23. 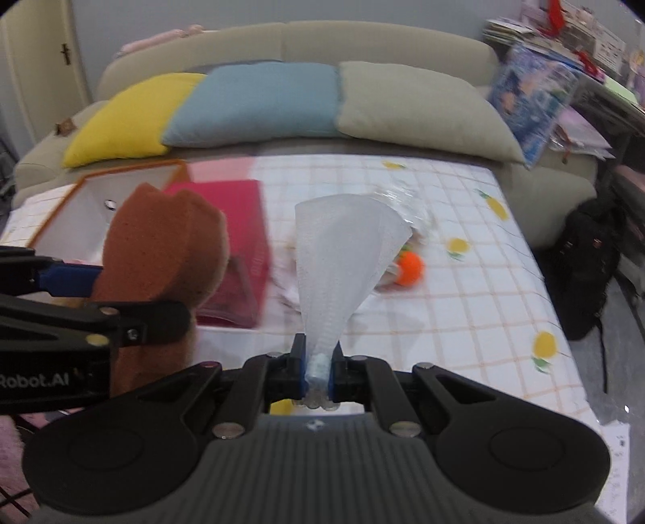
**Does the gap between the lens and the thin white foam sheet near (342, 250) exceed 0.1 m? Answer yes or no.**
Yes.

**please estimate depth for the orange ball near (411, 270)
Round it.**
0.34 m.

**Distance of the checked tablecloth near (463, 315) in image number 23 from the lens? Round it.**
0.33 m.

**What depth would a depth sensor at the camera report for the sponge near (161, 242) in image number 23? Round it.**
0.12 m.

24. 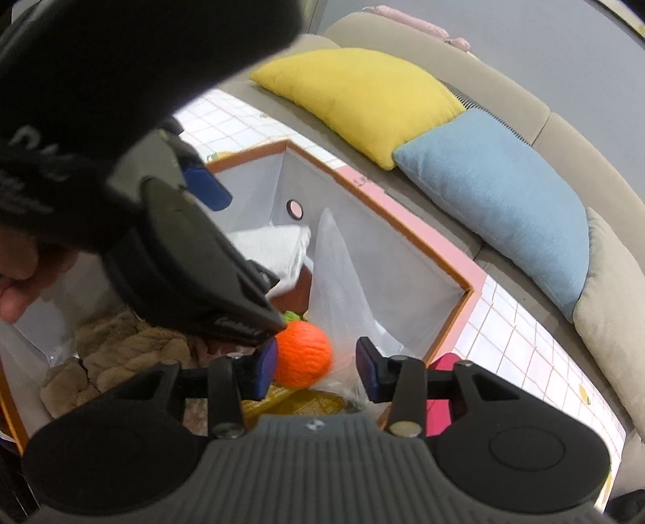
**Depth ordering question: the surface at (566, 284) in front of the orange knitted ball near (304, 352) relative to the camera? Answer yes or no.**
No.

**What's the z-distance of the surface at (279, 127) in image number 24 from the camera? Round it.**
0.52 m.

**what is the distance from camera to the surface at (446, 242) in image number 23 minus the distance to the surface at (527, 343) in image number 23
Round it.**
0.12 m.

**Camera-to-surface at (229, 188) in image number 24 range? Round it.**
0.25 m.

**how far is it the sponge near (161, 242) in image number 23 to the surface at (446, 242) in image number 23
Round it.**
0.39 m.

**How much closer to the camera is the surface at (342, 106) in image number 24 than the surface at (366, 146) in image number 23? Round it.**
0.13 m.

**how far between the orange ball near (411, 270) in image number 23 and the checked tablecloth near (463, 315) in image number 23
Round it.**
0.09 m.

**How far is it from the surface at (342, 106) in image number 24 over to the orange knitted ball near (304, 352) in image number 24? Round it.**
0.49 m.

